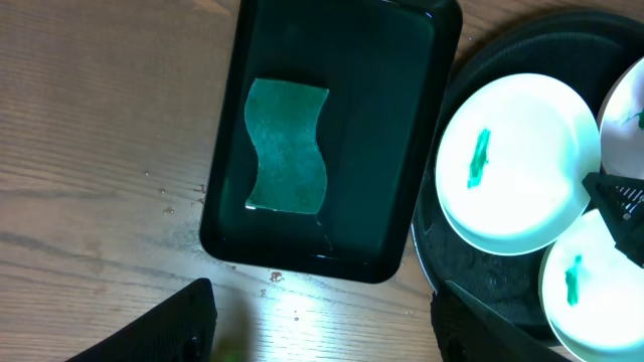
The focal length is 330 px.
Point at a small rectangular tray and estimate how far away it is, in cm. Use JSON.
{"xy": [365, 48], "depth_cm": 31.4}
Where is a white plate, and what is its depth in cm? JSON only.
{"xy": [510, 214], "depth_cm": 35.8}
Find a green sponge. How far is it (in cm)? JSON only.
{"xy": [285, 104], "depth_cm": 28.4}
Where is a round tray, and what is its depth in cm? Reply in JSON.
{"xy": [578, 46], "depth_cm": 34.2}
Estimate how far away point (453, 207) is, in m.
0.346
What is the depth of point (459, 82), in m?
0.326
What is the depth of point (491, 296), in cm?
37.3
